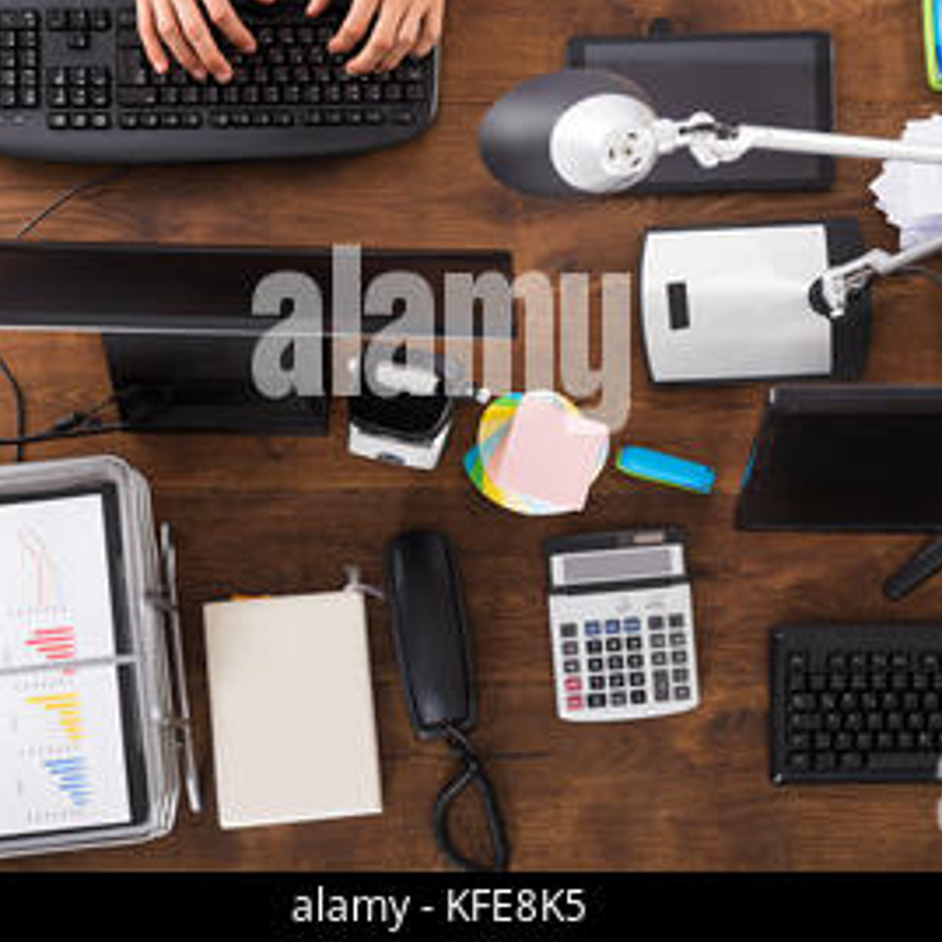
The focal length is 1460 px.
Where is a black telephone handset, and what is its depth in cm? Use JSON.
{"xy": [439, 674], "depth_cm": 130.2}
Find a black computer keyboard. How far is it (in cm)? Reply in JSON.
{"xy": [173, 113], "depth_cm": 136.1}
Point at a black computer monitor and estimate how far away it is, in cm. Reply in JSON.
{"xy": [183, 313], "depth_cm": 110.1}
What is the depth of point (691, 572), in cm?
136.8
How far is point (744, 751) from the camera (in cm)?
135.7
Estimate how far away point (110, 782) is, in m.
1.263
